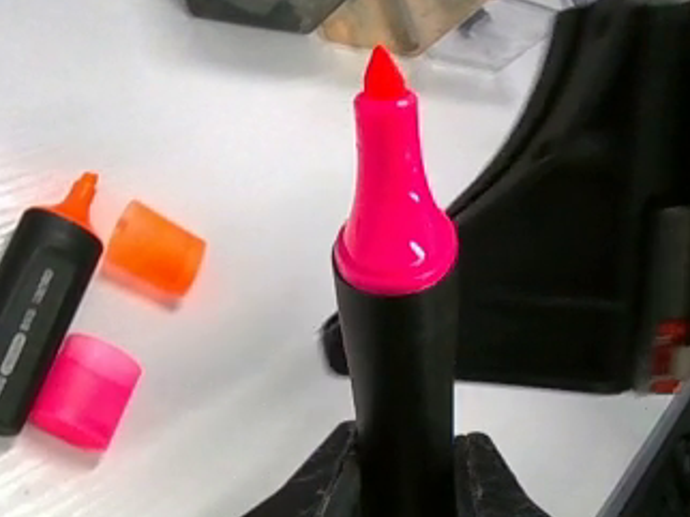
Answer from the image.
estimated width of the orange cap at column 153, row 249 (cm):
3
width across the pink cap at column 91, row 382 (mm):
25
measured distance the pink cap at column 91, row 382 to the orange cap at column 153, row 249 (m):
0.06
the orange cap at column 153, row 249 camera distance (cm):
30
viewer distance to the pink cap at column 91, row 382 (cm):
27
